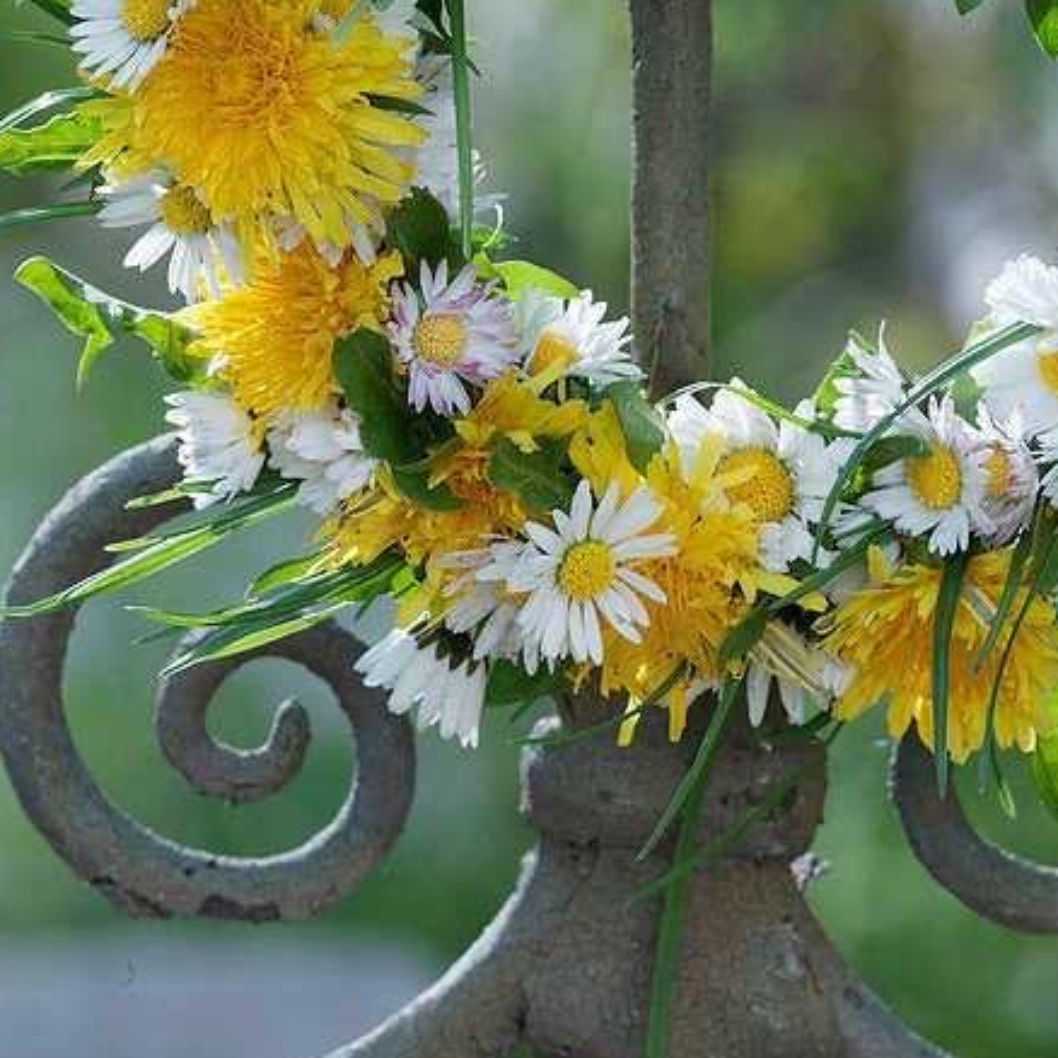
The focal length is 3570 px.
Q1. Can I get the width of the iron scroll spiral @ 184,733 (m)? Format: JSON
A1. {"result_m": 0.057}

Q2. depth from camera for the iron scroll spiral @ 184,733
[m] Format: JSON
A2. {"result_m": 0.433}

